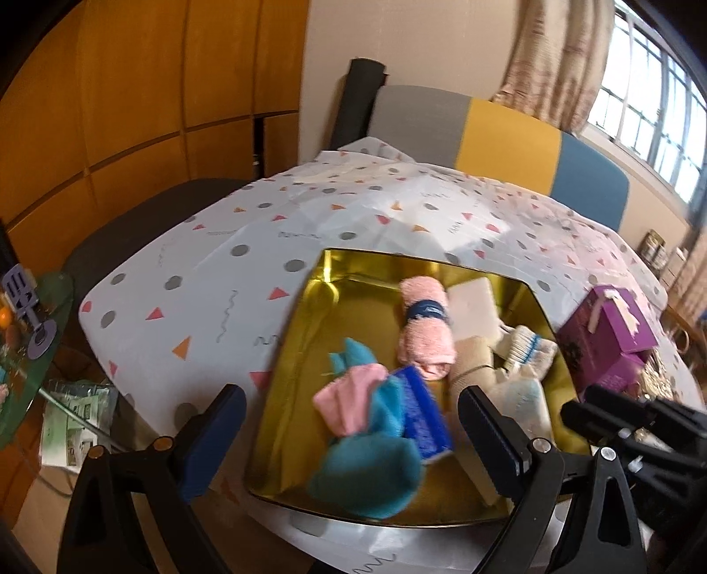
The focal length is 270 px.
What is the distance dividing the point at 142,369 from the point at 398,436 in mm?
276

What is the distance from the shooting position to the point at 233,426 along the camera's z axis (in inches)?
3.63

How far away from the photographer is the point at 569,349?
0.769 feet

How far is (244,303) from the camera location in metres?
0.32

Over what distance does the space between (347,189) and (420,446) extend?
0.55 m

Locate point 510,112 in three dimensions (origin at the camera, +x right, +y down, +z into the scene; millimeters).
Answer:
(603, -744, 692)

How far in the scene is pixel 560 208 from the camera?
2.248 ft

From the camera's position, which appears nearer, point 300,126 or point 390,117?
point 390,117

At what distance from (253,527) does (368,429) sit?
12.6 cm

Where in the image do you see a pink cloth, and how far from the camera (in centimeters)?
[348, 402], 18.2 centimeters

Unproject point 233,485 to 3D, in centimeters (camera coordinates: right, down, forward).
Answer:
(-9.5, 14.4, 17.1)

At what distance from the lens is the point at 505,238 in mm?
535

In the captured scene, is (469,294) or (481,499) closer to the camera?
(481,499)

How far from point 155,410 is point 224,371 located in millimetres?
90

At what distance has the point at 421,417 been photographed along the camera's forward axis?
0.17 m

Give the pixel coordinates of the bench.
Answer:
(158, 208)

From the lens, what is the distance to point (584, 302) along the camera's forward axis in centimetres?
22.4

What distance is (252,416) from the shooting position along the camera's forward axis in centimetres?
21.8
